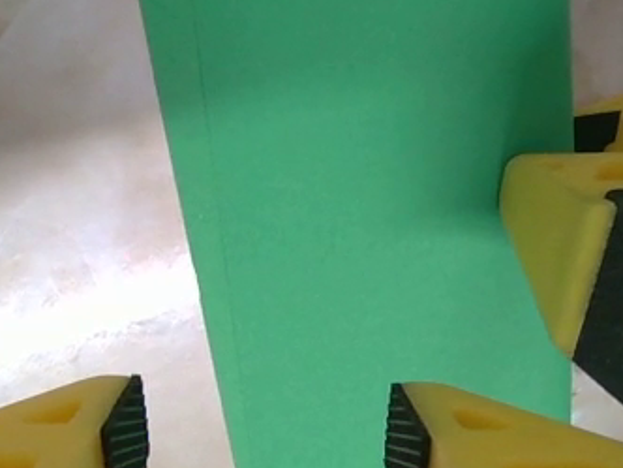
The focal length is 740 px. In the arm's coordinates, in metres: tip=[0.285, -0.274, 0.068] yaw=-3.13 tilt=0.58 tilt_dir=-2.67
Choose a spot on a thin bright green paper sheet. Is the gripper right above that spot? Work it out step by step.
Thin bright green paper sheet: pixel (355, 6)
Spot straight below the gripper: (123, 274)
Offset right in the picture: about 0.048 m
Offset up in the picture: about 0.049 m
Picture right, in the arm's axes = (cos(yaw), sin(yaw)) = (cos(-3.13), sin(-3.13)) = (-1.000, -0.012)
Picture up, in the arm's axes = (-sin(yaw), cos(yaw)) = (0.012, -1.000)
Move = offset right * picture right + offset up * picture up = 0.048 * (-1.000, -0.012) + 0.049 * (0.012, -1.000) = (-0.047, -0.050) m
Goal = tip + move = (0.285, -0.274) + (-0.047, -0.050) = (0.238, -0.324) m
Distance to move = sqrt((-0.047)^2 + (-0.050)^2) = 0.069 m
Lined up (within 0.02 m)? 0.069 >= 0.02, so no
